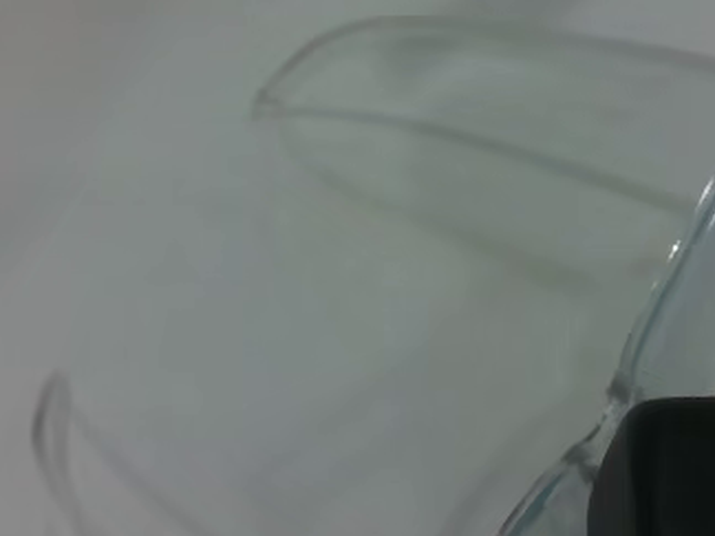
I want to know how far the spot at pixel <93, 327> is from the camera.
approximately 374 millimetres
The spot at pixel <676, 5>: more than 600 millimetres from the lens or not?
no
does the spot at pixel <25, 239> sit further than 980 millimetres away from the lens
no
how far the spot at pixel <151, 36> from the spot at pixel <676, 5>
approximately 158 millimetres
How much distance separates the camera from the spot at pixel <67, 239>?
approximately 394 millimetres
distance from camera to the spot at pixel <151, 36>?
approximately 411 millimetres
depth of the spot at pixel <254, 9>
approximately 395 millimetres
